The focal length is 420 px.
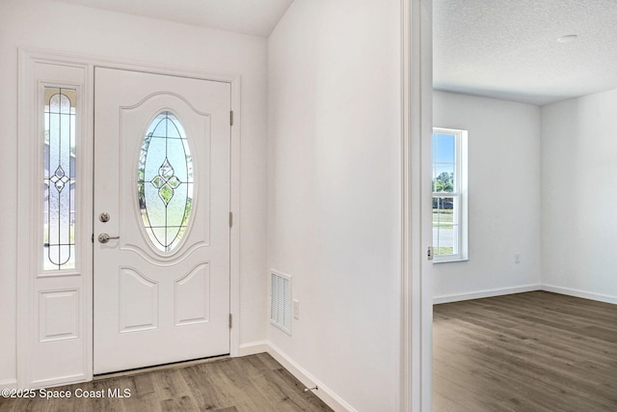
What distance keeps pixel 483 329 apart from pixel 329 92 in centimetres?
288

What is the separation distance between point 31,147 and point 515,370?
362cm

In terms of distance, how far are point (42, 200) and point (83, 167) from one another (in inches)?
12.7

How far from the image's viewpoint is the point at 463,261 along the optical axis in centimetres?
525

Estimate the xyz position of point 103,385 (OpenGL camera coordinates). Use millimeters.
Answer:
(-1332, -1166, -2754)

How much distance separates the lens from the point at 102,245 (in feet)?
9.54

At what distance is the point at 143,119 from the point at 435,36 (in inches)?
96.7

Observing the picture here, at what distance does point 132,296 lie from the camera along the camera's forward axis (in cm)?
298

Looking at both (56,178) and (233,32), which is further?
(233,32)

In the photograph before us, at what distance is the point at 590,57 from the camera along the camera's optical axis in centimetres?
398

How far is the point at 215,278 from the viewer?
322 centimetres

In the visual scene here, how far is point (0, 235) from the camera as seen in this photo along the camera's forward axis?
2.66m

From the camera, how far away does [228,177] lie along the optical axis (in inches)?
129

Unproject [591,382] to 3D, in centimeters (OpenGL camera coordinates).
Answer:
(187, -117, -280)

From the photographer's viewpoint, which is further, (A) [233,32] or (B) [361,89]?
(A) [233,32]

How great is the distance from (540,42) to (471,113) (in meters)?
1.71

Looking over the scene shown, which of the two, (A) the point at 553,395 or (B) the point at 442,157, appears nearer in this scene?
(A) the point at 553,395

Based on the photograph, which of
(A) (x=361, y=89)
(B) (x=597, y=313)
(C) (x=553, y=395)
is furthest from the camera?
(B) (x=597, y=313)

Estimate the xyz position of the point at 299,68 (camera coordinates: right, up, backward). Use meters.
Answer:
(-0.06, 0.93, -2.87)

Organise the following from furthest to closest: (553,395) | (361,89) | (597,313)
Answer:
1. (597,313)
2. (553,395)
3. (361,89)

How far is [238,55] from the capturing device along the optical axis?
3324 millimetres

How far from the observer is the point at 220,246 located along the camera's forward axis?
10.7 feet

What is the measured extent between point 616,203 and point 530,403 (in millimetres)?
3764
